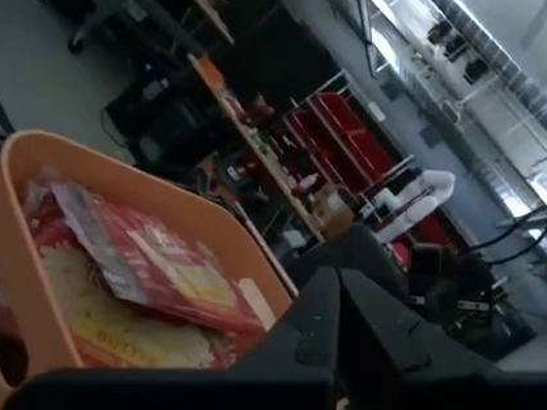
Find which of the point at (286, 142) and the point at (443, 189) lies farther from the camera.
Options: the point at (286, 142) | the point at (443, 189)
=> the point at (286, 142)
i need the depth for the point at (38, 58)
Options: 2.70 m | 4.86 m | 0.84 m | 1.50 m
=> 2.70 m
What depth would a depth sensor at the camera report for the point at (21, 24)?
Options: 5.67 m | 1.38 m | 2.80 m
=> 2.80 m
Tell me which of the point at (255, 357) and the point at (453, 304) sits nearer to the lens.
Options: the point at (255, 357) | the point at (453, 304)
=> the point at (255, 357)
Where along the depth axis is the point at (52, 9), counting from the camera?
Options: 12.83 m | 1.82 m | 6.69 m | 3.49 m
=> 3.49 m
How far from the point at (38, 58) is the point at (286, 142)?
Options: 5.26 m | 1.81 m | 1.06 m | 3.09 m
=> 1.81 m
